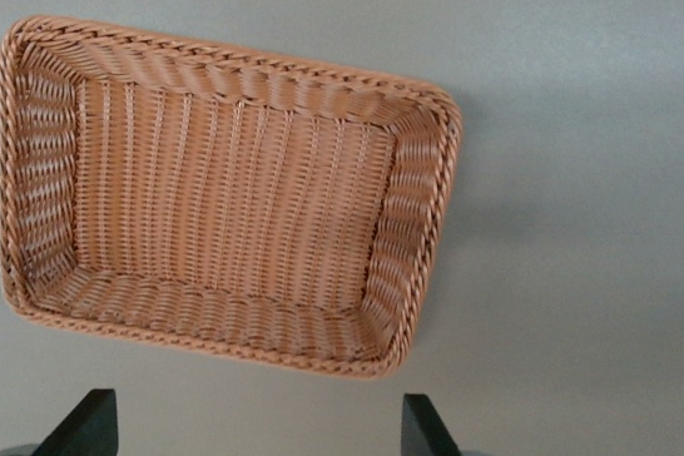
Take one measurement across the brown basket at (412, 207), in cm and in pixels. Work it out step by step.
Physical span ≈ 24.5 cm
Edges: (186, 347), (237, 47)
Span in pixels = √((237 - 186)² + (347 - 47)²) = 304 px
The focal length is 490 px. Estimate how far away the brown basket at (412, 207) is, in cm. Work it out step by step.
Depth = focal length × physical span / span in pixels = 490 × 24.5 / 304 = 39.5 cm
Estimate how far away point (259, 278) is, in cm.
45.4
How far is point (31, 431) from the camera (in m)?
0.511
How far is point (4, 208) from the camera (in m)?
0.381
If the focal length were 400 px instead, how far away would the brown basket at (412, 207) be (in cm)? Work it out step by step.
Depth = focal length × physical span / span in pixels = 400 × 24.5 / 304 = 32.2 cm
